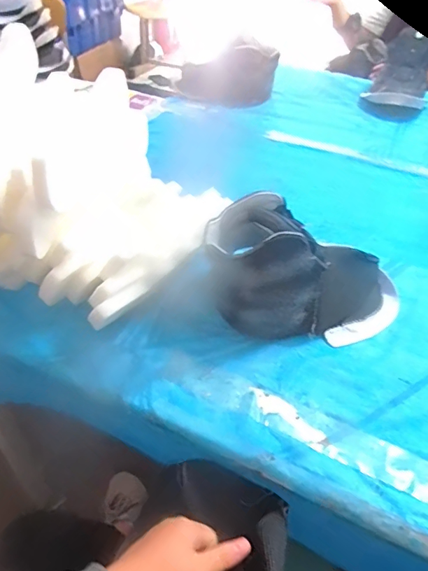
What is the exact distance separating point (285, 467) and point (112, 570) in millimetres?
191

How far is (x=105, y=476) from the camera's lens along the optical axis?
119.7 centimetres

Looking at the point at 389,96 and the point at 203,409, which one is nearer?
the point at 203,409

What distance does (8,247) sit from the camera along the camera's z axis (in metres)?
0.558

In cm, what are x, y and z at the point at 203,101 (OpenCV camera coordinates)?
(-2.7, -49.1, 121.7)

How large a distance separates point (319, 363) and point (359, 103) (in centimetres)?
93.0

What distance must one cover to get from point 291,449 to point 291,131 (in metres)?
0.832

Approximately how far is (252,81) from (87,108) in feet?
2.006

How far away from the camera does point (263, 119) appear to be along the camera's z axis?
45.12 inches

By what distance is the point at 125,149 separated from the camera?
71.8 centimetres

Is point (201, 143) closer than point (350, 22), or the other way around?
point (201, 143)

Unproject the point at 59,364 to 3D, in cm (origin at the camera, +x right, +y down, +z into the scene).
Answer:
(-19.5, 9.9, 57.4)

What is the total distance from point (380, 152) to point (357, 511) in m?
0.815

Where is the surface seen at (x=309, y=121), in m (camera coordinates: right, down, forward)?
(0.241, -0.414, 1.152)

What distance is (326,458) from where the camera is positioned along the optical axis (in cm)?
48.1

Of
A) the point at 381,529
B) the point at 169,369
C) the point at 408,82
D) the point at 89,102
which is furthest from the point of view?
the point at 408,82

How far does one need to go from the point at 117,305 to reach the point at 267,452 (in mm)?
240

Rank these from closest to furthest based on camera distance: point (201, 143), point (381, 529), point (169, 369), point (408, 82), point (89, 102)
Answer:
point (381, 529) → point (169, 369) → point (89, 102) → point (201, 143) → point (408, 82)

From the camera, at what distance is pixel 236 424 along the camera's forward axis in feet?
1.671

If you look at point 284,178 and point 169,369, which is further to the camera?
point 284,178

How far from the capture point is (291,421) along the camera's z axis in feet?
1.692

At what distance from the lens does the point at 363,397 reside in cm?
54.1

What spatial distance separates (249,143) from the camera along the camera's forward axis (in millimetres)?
1024
